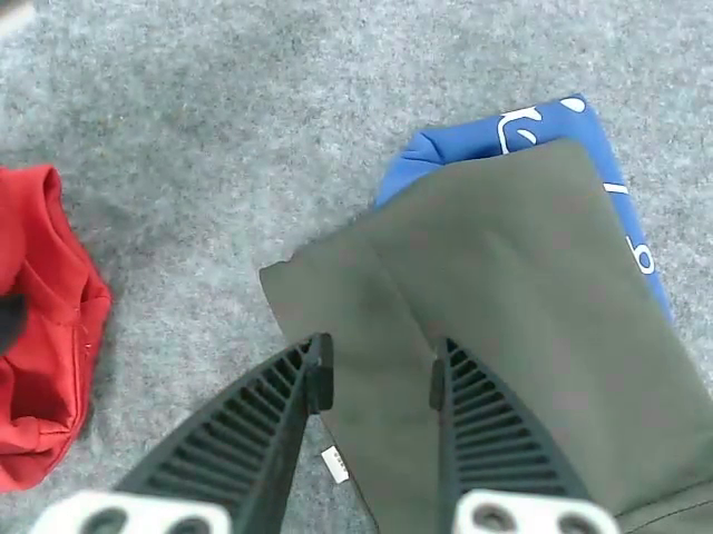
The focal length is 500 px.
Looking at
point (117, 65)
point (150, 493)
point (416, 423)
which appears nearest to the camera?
point (150, 493)

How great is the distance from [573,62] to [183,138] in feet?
0.625

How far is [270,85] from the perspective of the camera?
0.759ft

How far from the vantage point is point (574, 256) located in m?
0.201

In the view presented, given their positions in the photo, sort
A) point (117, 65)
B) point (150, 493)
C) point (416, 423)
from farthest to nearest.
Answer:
1. point (117, 65)
2. point (416, 423)
3. point (150, 493)

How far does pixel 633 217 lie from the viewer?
224mm

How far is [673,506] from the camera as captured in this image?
0.192 metres

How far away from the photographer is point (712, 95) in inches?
10.14

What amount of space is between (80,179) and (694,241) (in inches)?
11.36

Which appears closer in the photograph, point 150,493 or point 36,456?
point 150,493

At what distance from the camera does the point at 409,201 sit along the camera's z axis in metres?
0.187

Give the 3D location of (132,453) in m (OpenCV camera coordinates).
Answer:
(-0.092, 0.080, 0.212)

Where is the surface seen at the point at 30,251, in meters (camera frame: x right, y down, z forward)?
(-0.117, -0.004, 0.184)

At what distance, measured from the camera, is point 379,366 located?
0.180m

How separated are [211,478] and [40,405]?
0.494ft

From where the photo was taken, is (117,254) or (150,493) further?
(117,254)

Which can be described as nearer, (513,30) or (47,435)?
(47,435)

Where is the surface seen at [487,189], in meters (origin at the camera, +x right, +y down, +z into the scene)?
(0.052, -0.028, 0.195)

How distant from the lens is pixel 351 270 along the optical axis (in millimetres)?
182

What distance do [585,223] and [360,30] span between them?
13.4 cm

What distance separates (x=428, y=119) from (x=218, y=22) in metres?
0.106

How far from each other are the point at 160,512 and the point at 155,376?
0.154 m

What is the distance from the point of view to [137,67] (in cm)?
22.5
